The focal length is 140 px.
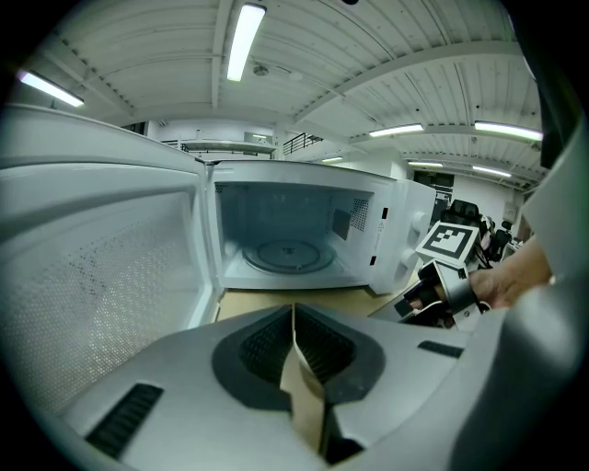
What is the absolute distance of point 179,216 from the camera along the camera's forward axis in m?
0.14

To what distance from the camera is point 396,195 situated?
8.82 inches

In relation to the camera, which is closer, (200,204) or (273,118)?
(200,204)

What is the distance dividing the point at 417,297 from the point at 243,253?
0.35m

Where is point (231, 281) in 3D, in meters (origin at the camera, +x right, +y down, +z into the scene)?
(-0.126, 0.095, 0.263)

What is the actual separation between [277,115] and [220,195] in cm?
384.3

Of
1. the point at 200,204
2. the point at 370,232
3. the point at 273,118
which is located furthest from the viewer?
the point at 273,118

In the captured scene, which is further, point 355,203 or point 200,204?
point 355,203

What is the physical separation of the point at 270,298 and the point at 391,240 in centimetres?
27.7

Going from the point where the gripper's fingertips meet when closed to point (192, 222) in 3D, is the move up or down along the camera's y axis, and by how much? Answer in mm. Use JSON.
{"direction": "up", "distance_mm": 72}

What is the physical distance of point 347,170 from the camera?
0.687ft

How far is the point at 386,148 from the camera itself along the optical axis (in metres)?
3.66

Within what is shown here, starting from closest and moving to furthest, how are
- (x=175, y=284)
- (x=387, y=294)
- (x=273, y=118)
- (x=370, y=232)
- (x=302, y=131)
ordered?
(x=175, y=284)
(x=370, y=232)
(x=387, y=294)
(x=273, y=118)
(x=302, y=131)

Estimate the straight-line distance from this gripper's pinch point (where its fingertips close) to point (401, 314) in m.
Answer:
0.12

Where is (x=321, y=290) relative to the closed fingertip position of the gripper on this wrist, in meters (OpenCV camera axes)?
(0.059, 0.074, 0.199)

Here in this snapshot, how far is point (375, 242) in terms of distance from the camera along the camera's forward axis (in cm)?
26.4

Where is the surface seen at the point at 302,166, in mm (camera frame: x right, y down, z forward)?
(14, -109, 202)

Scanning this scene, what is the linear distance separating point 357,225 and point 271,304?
24.9 centimetres

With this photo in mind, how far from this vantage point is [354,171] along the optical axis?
21.1 cm

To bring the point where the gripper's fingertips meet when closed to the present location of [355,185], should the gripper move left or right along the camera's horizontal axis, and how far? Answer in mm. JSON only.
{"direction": "right", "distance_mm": 100}

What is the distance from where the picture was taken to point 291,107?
250.1 centimetres

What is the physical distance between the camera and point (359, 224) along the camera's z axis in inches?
11.29

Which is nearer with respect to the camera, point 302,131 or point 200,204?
point 200,204

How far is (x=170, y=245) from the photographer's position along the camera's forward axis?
0.409 feet

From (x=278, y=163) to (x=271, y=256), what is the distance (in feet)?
0.74

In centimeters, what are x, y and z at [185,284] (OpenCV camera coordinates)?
(-14.0, 6.4, 14.9)

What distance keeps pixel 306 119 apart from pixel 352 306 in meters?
4.14
